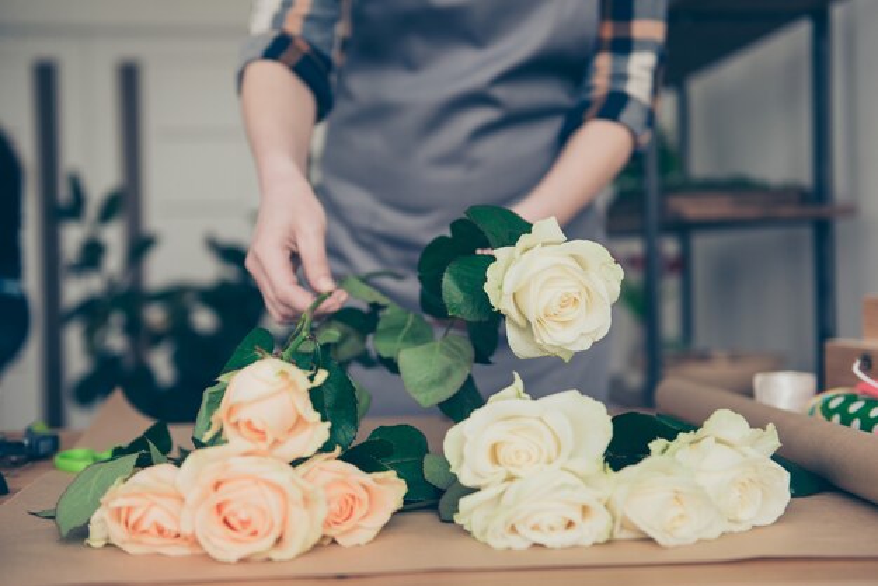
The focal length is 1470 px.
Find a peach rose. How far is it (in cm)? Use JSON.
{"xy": [248, 506], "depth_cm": 79.1}
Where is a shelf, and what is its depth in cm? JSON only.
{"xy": [734, 217], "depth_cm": 243.1}
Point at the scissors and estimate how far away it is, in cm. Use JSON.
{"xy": [79, 459], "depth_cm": 107.0}
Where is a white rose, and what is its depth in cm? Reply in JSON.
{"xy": [528, 436], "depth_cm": 82.4}
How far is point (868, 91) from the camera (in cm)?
244.2
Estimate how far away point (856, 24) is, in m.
2.501
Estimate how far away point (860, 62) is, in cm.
248.1
